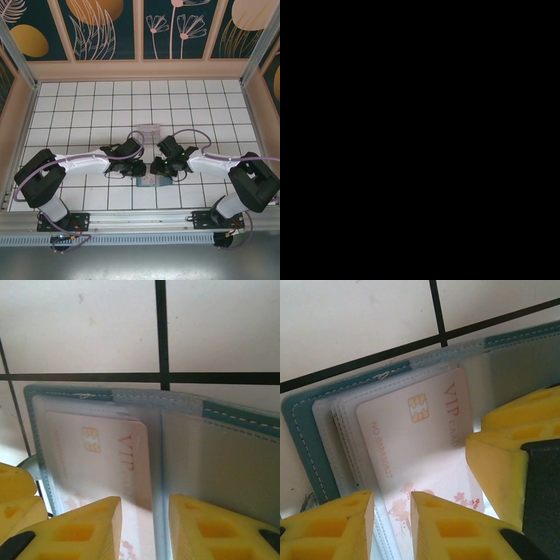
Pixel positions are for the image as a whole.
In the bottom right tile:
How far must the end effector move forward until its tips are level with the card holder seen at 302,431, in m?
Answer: 0.015m
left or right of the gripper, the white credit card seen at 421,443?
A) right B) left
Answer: A
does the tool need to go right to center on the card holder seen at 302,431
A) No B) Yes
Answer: A
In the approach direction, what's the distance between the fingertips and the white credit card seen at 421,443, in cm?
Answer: 2.4cm
